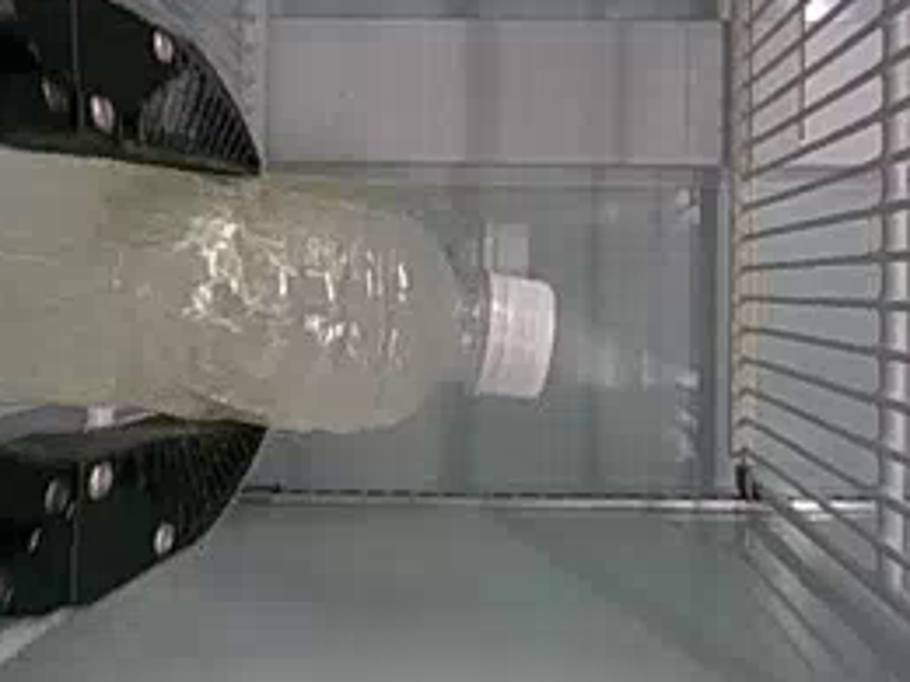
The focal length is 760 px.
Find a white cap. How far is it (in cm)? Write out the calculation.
Pixel: (523, 299)
Edge pixels: (511, 394), (526, 280)
Size in the image = sqrt((526 - 511)^2 + (394 - 280)^2) = 115 px
Physical size: about 2.9 cm
Distance from the camera = focal length * physical size / size in the image = 760 * 2.9 / 115 = 19.2 cm
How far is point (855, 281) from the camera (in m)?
0.46
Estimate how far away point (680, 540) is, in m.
0.36
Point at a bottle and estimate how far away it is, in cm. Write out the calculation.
Pixel: (89, 281)
Edge pixels: (203, 419), (221, 178)
Size in the image = sqrt((221 - 203)^2 + (419 - 178)^2) = 242 px
Physical size: about 5.3 cm
Distance from the camera = focal length * physical size / size in the image = 760 * 5.3 / 242 = 16.6 cm
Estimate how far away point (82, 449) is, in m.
0.13
